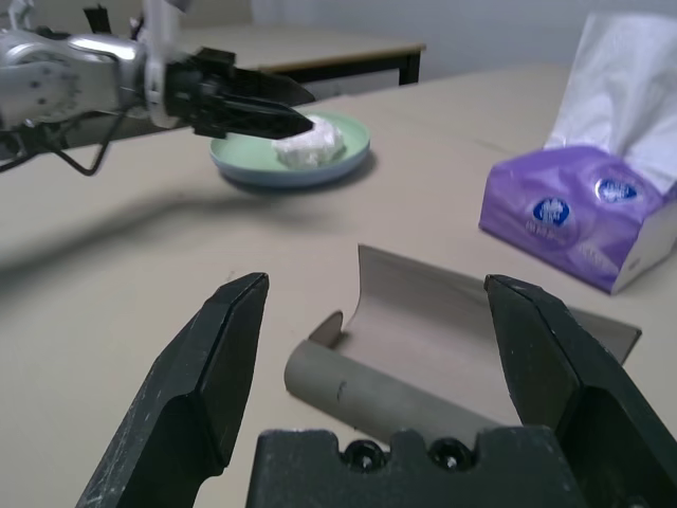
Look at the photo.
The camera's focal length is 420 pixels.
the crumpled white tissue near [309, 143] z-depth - 0.458 meters
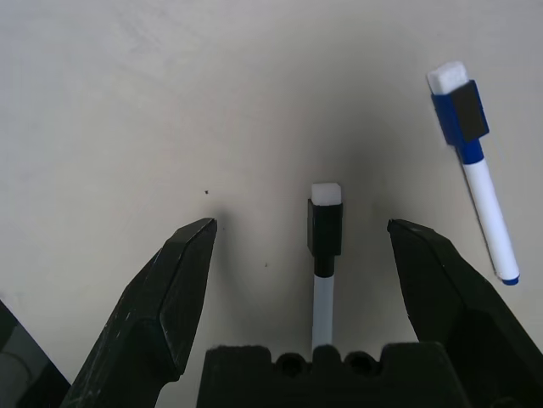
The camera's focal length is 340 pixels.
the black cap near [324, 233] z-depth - 0.134 meters
